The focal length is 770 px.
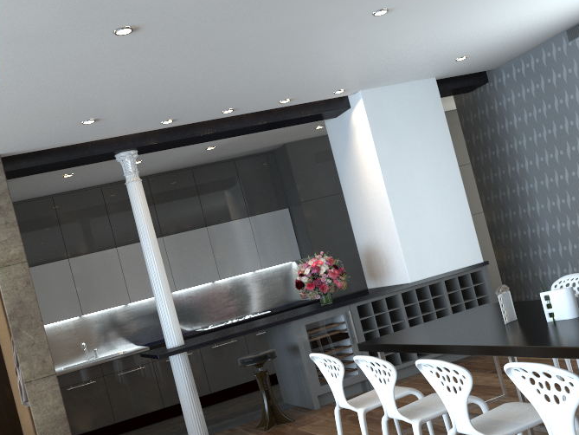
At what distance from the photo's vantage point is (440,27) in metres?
6.36

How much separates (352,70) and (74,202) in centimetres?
420

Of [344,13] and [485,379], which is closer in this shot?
[344,13]

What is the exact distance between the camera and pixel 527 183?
8720mm

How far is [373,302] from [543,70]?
9.87ft

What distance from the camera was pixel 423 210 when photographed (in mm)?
8105

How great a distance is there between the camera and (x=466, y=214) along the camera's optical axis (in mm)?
8285

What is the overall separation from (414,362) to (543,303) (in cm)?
356

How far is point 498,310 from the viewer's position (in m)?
5.54

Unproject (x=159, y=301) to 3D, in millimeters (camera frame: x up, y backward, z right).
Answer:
(-813, -7424, -1263)

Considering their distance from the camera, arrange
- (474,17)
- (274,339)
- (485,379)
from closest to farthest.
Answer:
(474,17) → (485,379) → (274,339)

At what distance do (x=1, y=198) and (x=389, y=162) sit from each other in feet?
12.5

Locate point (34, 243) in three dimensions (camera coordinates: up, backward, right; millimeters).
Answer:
(-320, -9252, -3086)

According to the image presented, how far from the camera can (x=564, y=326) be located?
416 centimetres

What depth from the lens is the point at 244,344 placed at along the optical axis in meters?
9.54

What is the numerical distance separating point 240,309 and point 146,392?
6.24ft

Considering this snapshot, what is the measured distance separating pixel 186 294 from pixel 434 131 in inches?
157

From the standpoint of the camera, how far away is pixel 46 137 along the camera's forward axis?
655 cm

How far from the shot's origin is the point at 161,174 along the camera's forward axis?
9.93 m

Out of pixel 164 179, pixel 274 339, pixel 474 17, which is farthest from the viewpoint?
pixel 164 179

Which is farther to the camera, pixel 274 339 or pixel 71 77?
pixel 274 339

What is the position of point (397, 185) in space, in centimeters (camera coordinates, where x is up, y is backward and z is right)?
(33, -804, 113)

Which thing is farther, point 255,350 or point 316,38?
point 255,350
